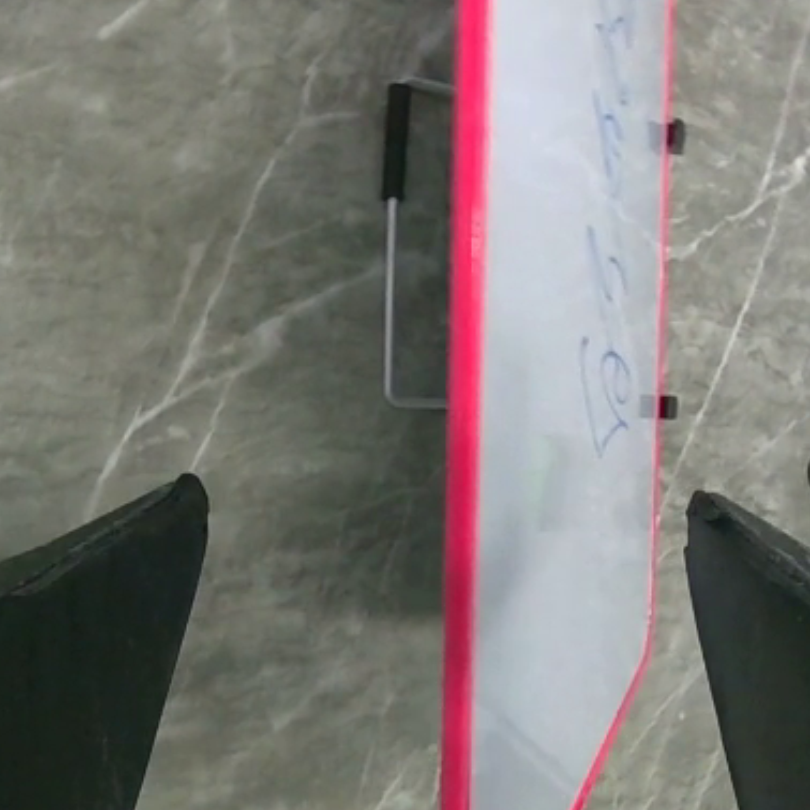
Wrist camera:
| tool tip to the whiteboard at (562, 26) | 15.5cm |
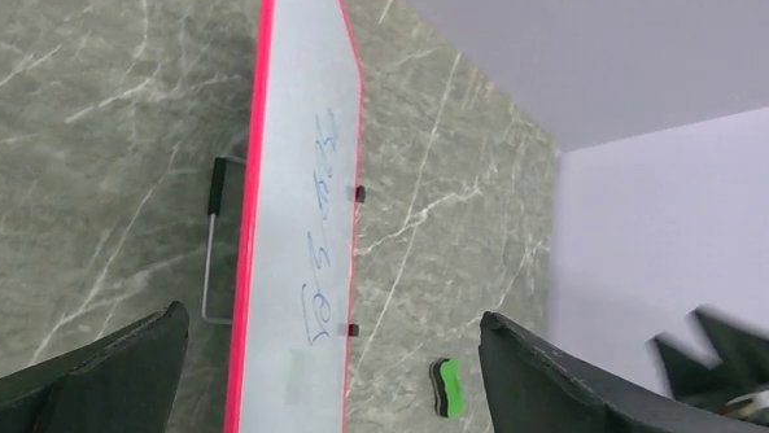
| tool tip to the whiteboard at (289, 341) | 17.3cm |
